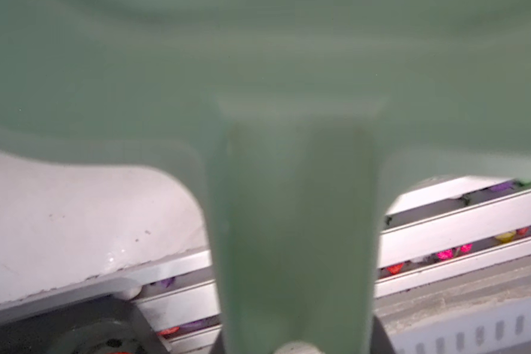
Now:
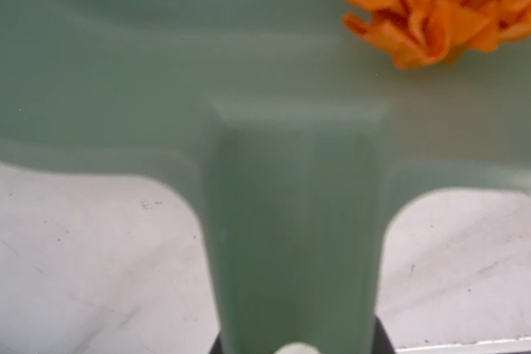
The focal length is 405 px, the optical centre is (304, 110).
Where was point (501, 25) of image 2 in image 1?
moved
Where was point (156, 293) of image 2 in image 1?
[9, 185]
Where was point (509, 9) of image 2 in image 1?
moved
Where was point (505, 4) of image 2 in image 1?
moved
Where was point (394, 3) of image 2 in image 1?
moved
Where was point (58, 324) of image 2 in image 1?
out of view
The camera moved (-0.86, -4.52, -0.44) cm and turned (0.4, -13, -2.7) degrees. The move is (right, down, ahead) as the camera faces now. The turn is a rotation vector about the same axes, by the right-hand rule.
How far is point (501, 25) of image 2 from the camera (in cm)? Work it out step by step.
Same point in image 1: it moved, so can't triangulate
Estimated depth ≈ 6.5 cm
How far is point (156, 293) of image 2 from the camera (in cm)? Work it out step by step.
Same point in image 1: (9, 185)
Lens distortion: small, but non-square pixels can throw off triangulation
Estimated depth ≈ 15.4 cm
